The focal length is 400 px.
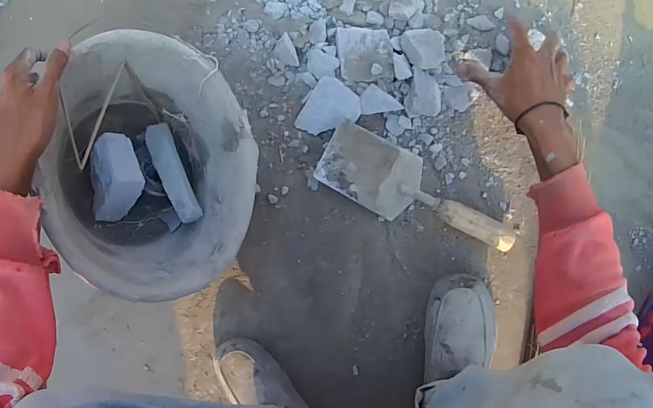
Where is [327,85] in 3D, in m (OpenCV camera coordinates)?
(0.001, -0.165, 0.542)

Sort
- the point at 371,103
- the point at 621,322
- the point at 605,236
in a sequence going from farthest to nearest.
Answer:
1. the point at 371,103
2. the point at 605,236
3. the point at 621,322

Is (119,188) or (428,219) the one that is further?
(428,219)

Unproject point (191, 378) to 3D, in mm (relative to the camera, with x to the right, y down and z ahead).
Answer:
(-221, 300, 608)

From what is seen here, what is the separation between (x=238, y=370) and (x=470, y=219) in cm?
39.1

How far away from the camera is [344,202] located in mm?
578

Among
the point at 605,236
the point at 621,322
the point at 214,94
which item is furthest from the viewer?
the point at 214,94

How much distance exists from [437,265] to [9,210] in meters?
0.527

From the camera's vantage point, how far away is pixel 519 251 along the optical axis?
0.557m

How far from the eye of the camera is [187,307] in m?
0.602

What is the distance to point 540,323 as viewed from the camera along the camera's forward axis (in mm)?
379

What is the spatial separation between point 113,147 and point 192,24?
0.269m

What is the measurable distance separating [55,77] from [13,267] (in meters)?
0.170

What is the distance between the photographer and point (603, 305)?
31.1 cm

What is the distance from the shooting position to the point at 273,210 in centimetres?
58.2

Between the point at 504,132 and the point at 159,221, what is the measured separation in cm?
51.9

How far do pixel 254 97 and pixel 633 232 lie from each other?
66.8 centimetres

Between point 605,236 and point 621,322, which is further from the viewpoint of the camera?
point 605,236

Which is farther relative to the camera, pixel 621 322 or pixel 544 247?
pixel 544 247

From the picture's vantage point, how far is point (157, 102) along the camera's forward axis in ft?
1.644

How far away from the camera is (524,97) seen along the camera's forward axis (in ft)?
1.222

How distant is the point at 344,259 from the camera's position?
579 mm

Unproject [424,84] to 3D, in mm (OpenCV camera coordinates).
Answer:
(135, -161, 524)
